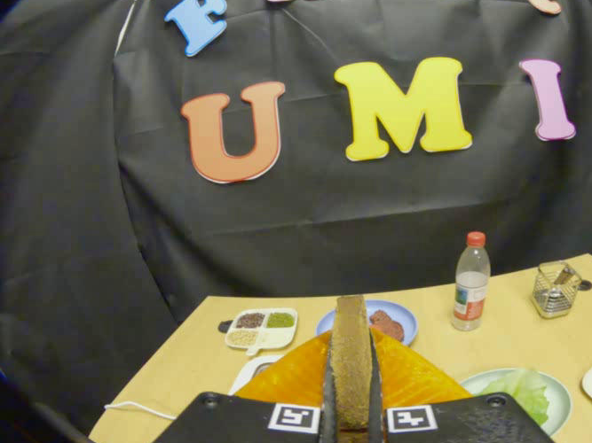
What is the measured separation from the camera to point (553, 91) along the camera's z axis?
50.3 cm

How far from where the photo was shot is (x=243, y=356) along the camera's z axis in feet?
1.70

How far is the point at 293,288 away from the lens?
0.86 metres

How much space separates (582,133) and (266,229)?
1.08 meters

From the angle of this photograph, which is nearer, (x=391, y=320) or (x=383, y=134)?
(x=391, y=320)

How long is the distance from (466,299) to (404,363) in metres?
0.44

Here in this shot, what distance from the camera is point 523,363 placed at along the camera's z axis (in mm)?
307

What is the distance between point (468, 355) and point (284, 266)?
0.57m

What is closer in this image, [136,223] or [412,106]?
[412,106]

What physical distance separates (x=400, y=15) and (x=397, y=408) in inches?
36.83

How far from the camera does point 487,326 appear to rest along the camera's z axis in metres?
0.45

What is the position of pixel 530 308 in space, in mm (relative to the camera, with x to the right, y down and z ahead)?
(492, 237, 439)

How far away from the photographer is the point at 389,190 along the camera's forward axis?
0.74 meters

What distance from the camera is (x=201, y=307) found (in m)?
0.76

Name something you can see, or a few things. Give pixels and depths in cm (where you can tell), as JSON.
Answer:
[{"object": "pale green plate", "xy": [557, 404]}, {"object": "blue plate", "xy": [399, 317], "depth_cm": 54.7}, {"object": "red-capped water bottle", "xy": [471, 282]}, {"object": "wire holder", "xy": [556, 290]}]

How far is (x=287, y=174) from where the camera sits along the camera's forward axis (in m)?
0.77

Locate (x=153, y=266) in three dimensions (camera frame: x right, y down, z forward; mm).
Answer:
(-492, 174, 866)

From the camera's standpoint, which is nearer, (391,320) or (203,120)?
(391,320)
